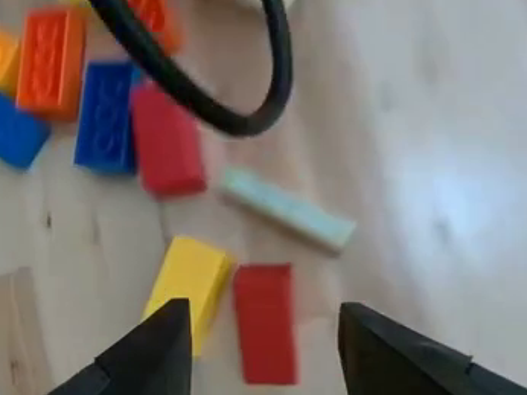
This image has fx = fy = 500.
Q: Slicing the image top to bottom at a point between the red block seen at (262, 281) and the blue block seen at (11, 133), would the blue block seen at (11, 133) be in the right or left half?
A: Left.
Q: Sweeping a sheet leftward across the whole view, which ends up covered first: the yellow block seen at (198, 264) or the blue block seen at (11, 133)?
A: The yellow block.
